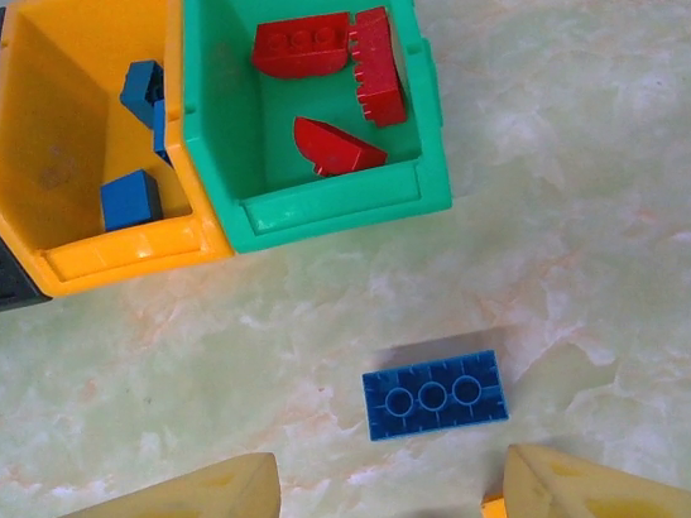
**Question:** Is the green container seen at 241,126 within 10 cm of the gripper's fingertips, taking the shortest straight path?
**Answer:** nope

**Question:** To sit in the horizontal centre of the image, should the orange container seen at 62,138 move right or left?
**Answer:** right

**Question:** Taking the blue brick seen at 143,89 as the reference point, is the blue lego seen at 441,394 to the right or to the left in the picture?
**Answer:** right

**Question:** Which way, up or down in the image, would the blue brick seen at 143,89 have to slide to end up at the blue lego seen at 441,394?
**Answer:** down

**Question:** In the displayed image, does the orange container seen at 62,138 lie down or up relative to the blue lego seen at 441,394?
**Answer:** up

